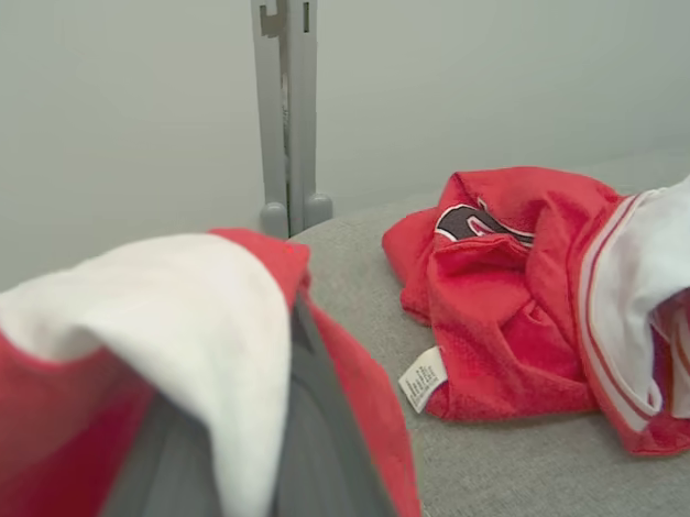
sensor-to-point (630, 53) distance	86.7 cm
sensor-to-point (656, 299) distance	26.2 cm
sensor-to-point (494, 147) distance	86.8 cm
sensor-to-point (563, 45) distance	81.7 cm
